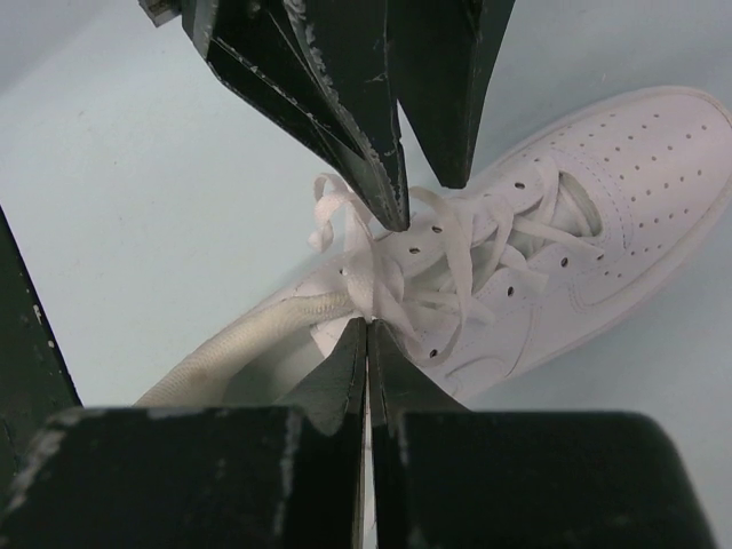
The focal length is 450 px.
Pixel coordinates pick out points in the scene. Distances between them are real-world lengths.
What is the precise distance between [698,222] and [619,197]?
0.134 ft

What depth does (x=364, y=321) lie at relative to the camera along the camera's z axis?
139 mm

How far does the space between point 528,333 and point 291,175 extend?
173mm

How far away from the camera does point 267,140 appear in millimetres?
285

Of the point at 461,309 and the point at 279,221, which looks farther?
the point at 279,221

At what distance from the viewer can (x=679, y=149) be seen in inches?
6.96

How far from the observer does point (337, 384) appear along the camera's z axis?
0.090 m

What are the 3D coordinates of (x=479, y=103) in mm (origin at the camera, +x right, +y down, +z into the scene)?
(32, -51, 130)

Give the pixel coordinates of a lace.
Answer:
[364,286]

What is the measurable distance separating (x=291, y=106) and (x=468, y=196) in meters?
0.080

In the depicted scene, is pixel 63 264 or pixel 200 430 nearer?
pixel 200 430

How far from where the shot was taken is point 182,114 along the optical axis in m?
0.302

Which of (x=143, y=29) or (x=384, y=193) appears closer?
(x=384, y=193)

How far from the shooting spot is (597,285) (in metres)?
0.184

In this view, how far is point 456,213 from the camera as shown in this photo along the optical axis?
0.168 m

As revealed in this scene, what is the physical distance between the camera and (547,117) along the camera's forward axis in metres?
0.243

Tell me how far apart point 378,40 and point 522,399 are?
20.7 centimetres

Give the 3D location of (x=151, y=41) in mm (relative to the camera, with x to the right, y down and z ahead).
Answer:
(-154, -166, 311)
